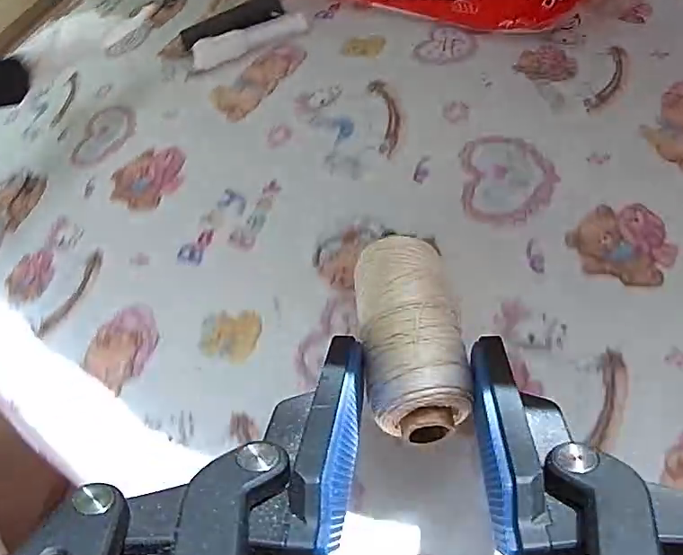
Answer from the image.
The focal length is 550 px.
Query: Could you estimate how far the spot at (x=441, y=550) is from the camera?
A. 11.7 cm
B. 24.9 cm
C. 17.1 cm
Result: A
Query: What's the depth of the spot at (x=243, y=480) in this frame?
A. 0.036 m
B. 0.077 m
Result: B
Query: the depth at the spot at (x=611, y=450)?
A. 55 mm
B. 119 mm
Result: B
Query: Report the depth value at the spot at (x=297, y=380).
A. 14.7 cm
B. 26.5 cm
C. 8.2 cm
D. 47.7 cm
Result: A
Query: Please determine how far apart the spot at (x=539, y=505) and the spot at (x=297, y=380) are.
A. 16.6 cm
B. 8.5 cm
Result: B
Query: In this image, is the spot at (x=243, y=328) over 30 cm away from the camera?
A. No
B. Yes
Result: A
